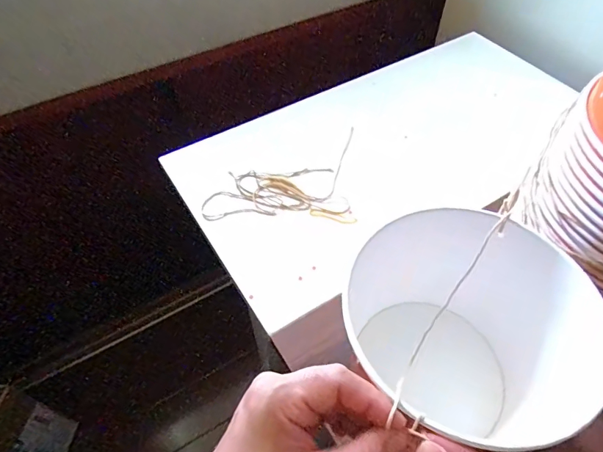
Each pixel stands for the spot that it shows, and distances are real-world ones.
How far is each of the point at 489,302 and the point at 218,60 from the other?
63.0 cm

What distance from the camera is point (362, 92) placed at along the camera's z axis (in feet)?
2.062

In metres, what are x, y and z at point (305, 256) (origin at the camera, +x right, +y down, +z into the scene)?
(0.005, 0.033, 0.454)

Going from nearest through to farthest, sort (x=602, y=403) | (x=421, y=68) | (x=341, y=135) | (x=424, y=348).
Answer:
(x=602, y=403), (x=424, y=348), (x=341, y=135), (x=421, y=68)

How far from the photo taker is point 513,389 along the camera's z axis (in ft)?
1.128

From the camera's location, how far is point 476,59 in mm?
652

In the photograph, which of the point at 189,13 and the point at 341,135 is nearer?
the point at 341,135

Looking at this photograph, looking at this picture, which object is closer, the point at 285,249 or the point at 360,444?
the point at 360,444

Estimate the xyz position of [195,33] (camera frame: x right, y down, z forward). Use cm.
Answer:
(-18.3, -33.2, 72.1)

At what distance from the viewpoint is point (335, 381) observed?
0.718 ft

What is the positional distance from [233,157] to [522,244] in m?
0.361

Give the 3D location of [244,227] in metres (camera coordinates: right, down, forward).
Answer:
(-0.066, 0.001, 0.480)

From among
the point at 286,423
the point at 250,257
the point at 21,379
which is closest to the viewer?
the point at 286,423

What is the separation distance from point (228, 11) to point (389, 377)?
0.662 m

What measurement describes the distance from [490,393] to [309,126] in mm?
389

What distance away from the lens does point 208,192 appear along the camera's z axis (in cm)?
51.0

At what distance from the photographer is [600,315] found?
10.50 inches

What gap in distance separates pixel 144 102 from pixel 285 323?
455 mm

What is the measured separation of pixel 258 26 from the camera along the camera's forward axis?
78.9 centimetres

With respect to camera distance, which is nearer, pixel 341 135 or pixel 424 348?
pixel 424 348

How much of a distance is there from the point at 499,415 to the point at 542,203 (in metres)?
0.181

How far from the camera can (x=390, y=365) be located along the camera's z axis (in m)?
0.386

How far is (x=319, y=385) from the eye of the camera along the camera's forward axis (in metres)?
0.217
